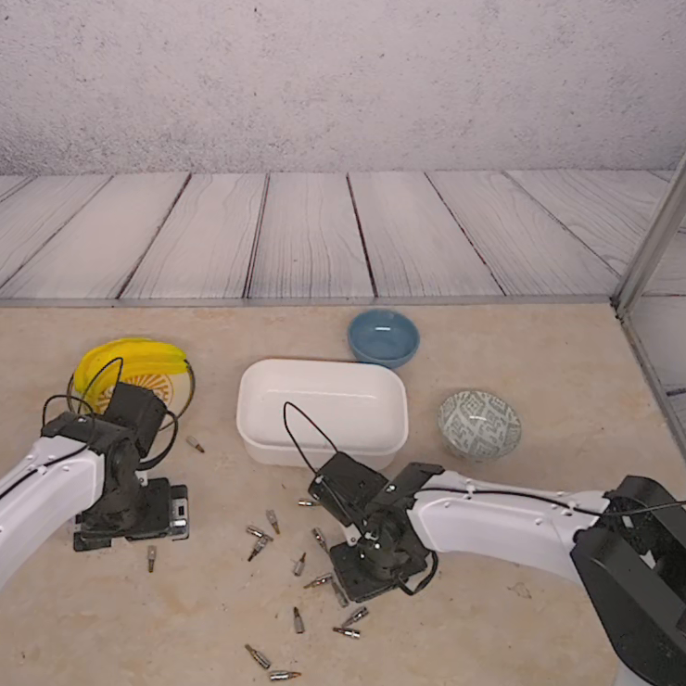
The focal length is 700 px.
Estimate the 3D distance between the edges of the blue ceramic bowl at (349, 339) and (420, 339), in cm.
11.6
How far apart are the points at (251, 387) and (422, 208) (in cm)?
40.3
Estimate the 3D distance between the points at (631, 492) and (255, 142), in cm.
72.8
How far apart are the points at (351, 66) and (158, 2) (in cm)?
26.9
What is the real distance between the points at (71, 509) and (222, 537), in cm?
38.9
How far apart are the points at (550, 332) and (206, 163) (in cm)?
64.8
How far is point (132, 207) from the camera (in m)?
1.13
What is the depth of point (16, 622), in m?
0.88
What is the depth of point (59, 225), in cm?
115.2
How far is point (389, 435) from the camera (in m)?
1.05
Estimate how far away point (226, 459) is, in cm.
102.9
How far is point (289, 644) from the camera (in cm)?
85.4
